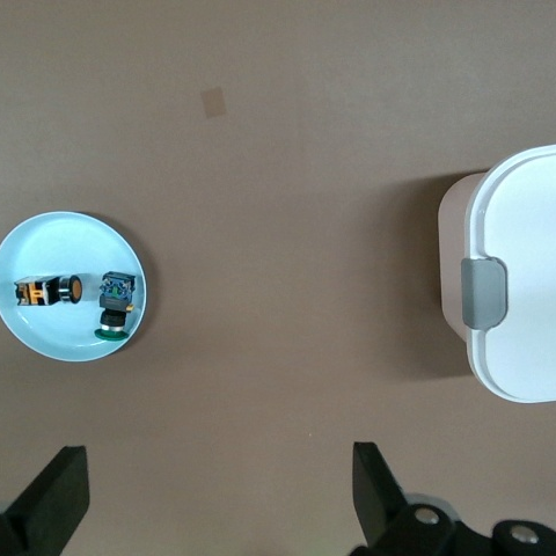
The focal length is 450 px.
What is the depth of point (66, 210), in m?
0.53
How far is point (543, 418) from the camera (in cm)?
59.2
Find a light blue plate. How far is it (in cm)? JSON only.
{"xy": [56, 243], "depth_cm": 53.6}
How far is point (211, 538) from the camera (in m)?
0.64
